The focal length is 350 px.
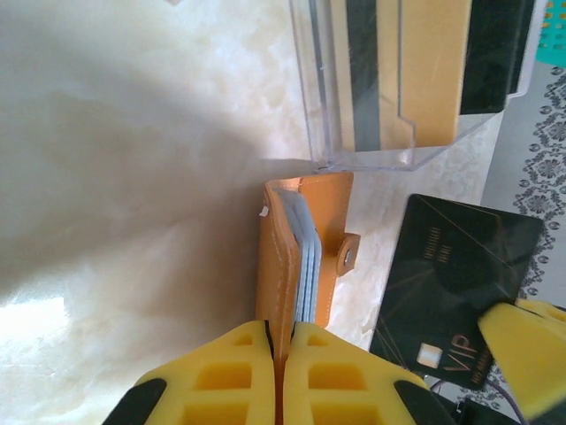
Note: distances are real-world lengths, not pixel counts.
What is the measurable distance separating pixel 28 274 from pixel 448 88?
174 mm

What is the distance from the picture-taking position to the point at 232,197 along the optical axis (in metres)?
0.145

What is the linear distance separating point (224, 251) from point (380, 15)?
0.395ft

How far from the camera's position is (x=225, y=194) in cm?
14.1

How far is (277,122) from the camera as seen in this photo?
0.154 metres

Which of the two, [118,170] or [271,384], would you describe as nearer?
[271,384]

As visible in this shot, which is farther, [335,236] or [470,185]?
[470,185]

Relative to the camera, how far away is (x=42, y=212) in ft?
0.306

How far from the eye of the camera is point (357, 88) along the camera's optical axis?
16.6 cm

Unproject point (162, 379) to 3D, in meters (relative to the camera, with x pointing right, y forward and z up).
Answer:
(-0.021, 0.063, -0.030)

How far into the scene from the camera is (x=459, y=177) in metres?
0.414

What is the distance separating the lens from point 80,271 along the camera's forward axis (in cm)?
10.5

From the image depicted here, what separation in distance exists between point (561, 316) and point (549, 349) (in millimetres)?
35

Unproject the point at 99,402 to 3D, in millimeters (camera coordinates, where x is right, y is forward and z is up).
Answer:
(-62, 121, -66)

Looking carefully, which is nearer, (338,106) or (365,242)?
(338,106)

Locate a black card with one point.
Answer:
(460, 266)

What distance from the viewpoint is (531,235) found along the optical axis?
141 millimetres

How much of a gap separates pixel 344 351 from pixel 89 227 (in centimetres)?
8.1
